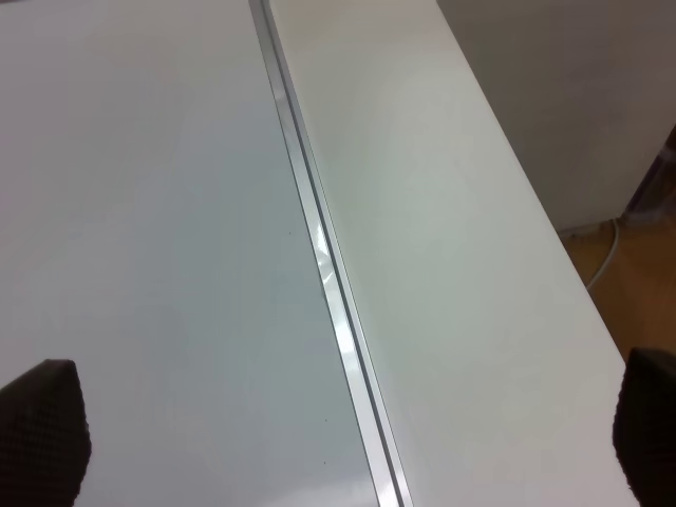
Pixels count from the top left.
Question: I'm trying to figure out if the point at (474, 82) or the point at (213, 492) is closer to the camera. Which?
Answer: The point at (213, 492).

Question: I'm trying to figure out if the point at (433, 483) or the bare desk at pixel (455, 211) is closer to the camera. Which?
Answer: The point at (433, 483).

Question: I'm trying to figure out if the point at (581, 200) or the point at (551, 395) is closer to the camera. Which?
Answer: The point at (551, 395).

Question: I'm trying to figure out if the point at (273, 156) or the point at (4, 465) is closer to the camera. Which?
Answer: The point at (4, 465).

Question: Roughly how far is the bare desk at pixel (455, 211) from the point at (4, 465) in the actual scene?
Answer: 391mm.

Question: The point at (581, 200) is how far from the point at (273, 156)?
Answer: 864mm.

